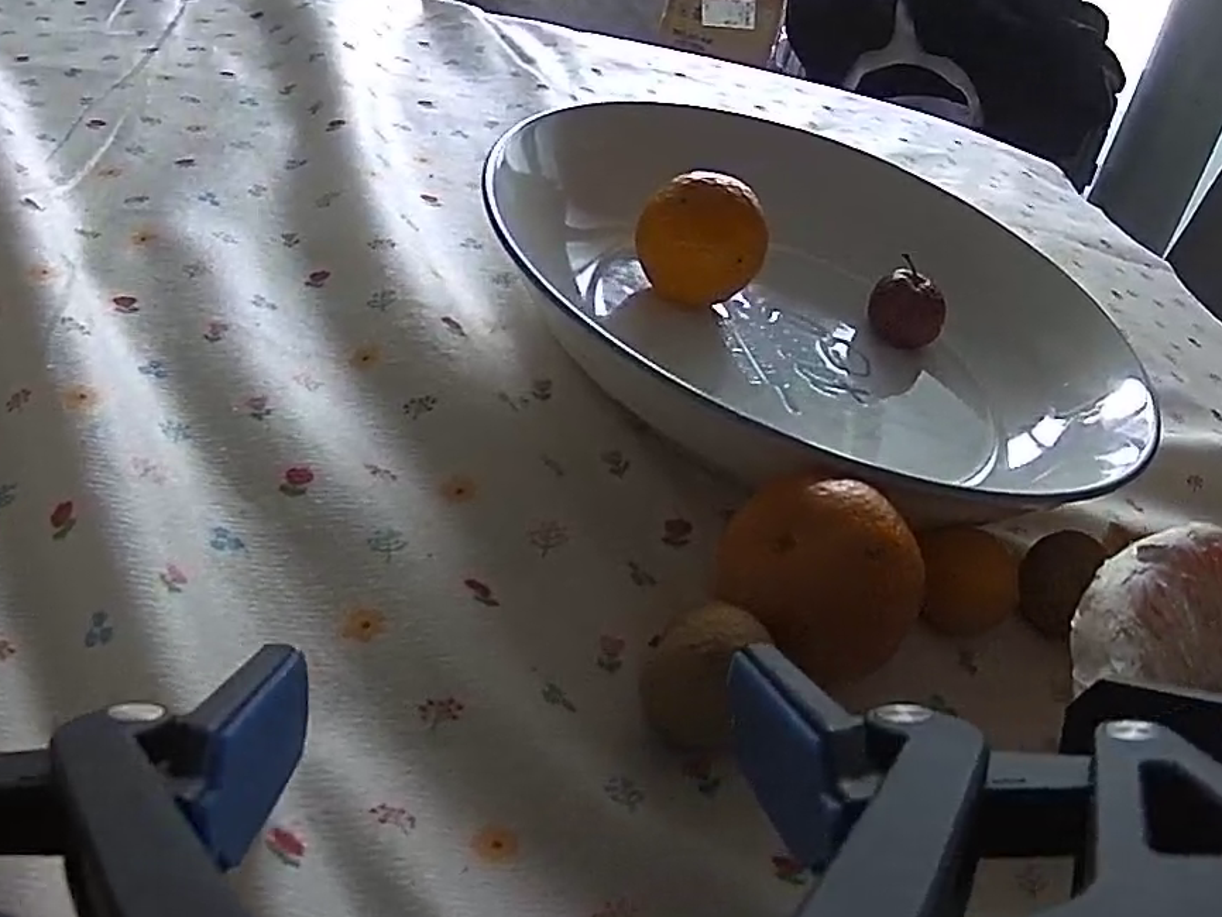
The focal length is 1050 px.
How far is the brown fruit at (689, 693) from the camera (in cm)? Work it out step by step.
Actual size: about 2.7 cm
Opposite edges: (668, 745), (727, 604)
Apparent size = sqrt((727 - 668)^2 + (745 - 604)^2) = 153 px
Depth = focal length * actual size / apparent size = 1050 * 2.7 / 153 = 18.5 cm
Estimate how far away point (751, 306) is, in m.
0.31
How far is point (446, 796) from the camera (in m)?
0.17
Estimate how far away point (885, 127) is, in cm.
54.1
